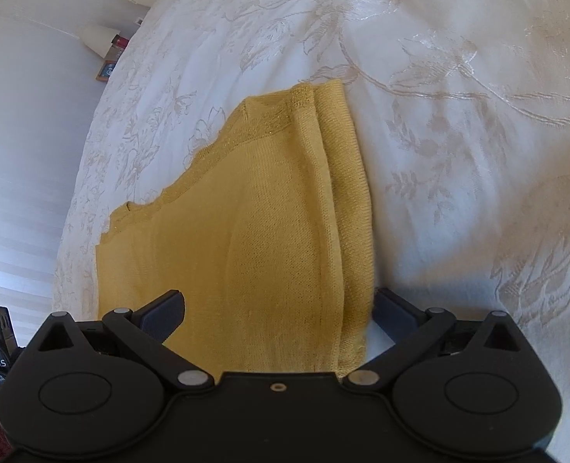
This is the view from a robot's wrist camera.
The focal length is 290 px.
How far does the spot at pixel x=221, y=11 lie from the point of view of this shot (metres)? 0.322
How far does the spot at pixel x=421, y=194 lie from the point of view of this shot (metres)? 0.109
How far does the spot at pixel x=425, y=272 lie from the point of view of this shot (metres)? 0.104
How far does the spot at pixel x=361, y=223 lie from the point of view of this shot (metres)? 0.127
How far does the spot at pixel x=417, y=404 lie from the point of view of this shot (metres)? 0.045
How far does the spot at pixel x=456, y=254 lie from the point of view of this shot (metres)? 0.095
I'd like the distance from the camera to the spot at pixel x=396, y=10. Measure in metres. 0.128
